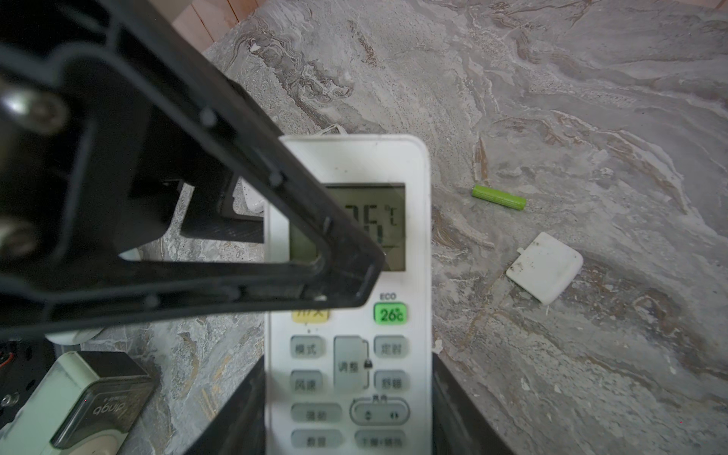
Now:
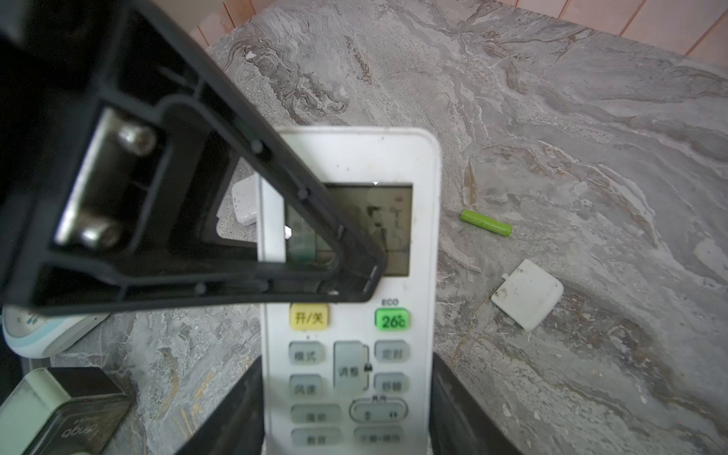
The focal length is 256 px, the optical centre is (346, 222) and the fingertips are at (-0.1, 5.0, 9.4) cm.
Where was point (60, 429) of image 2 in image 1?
[91, 406]
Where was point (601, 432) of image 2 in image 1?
[627, 404]
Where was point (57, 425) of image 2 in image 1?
[88, 403]
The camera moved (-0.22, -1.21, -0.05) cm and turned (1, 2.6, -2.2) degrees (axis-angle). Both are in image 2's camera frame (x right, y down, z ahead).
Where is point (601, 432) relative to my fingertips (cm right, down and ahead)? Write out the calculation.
Same point in image 1: (627, 404)
Lens distortion: small, but non-square pixels can throw off triangulation
Depth ≈ 16.9 cm
Right of the camera ≈ 17.0 cm
Down from the camera ≈ 13.0 cm
From the fingertips = (right, down, depth) − fingertips = (17.0, 13.0, 16.9) − (-0.1, 5.0, 9.4) = (17.1, 8.0, 7.5) cm
Would the fingertips close on that exact spot? no
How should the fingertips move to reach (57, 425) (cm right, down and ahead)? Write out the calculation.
Same point in image 1: (88, 403)
Lens distortion: small
Corrected for the turn = (88, 403) rotated by (-1, -2.6, 2.2) degrees = (52, 408)
Disparity in y = 408 − 425 = -17 px
Pixels from centre = 408 − 222 = 186 px
Depth = (focal length × move down − pixels from centre × move ahead) ÷ disparity = (256 × (-1.21) − 186 × (-0.05)) ÷ (-17) = (-309.76 − (-9.3)) ÷ (-17) = -300.46 ÷ (-17) = 17.7 cm
Right of the camera ≈ -20.1 cm
Down from the camera ≈ 13.4 cm
From the fingertips = (right, down, depth) − fingertips = (-20.1, 13.4, 17.7) − (-0.1, 5.0, 9.4) = (-20.0, 8.4, 8.3) cm
Would the fingertips close on that exact spot? no
